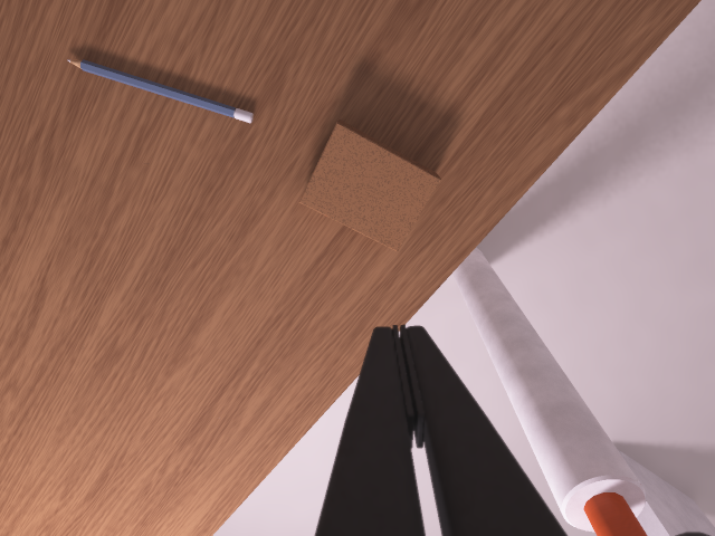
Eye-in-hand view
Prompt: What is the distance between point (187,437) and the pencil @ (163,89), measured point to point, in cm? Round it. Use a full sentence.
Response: The real-world distance between point (187,437) and the pencil @ (163,89) is approximately 35 centimeters.

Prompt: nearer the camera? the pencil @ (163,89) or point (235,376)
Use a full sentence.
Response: Out of the pencil @ (163,89) and point (235,376), closest to the camera is the pencil @ (163,89).

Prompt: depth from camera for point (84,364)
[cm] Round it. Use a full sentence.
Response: From where the picture was taken, point (84,364) is about 41 centimeters away.

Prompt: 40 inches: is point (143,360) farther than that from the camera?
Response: No

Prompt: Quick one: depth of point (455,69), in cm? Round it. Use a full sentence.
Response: From the viewpoint of this photo, point (455,69) is 30 centimeters away.

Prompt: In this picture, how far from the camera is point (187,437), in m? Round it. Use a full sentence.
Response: The z-distance from the camera to point (187,437) is 0.45 meters.

